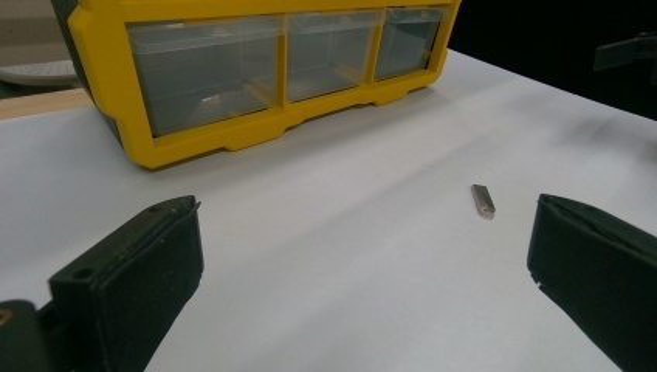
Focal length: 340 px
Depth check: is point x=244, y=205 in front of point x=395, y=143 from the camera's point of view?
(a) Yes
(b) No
(a)
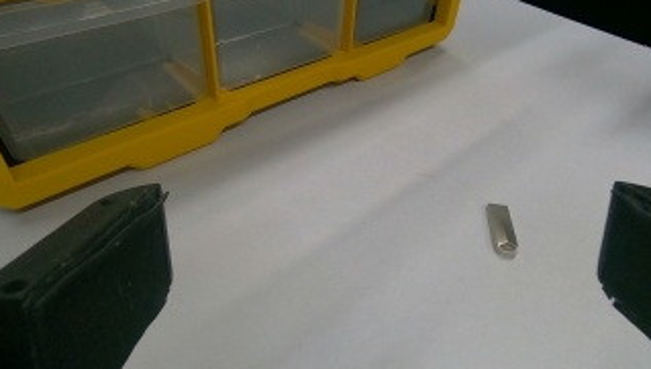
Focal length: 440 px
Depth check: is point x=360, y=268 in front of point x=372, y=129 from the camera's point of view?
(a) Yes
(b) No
(a)
